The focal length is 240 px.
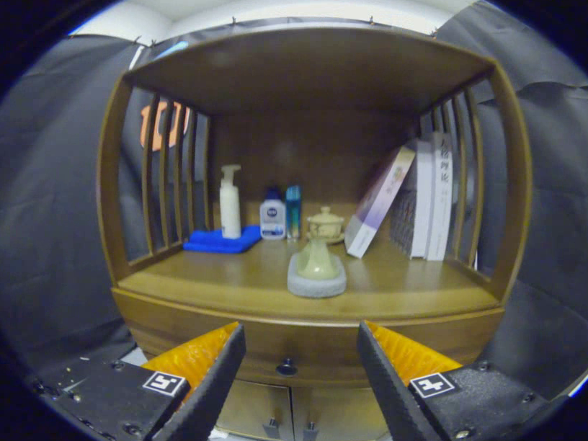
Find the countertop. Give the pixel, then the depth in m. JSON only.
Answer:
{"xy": [241, 284], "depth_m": 0.301}

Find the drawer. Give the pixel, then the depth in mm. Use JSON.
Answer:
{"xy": [305, 346], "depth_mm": 219}

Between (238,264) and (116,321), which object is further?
(116,321)

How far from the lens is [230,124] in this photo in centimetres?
55.5

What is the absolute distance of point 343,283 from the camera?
0.869 ft

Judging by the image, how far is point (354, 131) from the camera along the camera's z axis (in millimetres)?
519

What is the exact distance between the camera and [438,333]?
196 millimetres

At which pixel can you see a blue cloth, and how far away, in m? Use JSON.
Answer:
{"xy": [222, 241], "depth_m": 0.458}

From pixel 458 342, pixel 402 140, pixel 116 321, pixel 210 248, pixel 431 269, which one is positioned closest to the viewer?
pixel 458 342

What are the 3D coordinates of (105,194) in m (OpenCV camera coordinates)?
(-0.268, -0.051, 0.255)

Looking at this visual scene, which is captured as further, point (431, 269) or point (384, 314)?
point (431, 269)

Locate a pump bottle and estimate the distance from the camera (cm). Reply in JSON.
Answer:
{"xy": [229, 202], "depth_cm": 51.2}

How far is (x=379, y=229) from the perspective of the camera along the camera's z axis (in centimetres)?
54.7

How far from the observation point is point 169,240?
42.4cm

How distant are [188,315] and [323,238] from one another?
32.8cm

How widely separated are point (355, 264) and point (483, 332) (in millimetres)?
238

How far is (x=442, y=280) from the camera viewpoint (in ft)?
0.92

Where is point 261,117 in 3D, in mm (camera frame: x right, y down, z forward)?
(-83, -300, 544)

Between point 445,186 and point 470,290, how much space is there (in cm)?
21.0

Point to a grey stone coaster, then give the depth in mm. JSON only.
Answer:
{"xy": [317, 287], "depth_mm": 255}

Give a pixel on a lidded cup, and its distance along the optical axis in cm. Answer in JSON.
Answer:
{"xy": [327, 225], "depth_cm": 48.5}

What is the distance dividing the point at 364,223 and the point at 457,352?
284 millimetres

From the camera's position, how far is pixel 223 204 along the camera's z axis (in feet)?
1.68
